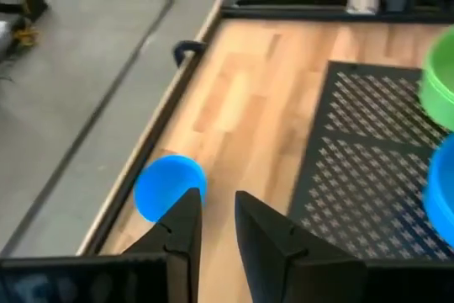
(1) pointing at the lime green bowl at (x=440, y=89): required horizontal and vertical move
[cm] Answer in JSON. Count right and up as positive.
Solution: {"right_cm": 20.4, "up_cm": 2.8}
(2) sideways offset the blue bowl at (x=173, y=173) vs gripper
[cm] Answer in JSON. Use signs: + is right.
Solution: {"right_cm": -5.0}
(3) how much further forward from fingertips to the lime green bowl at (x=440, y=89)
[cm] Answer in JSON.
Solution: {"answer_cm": 14.5}
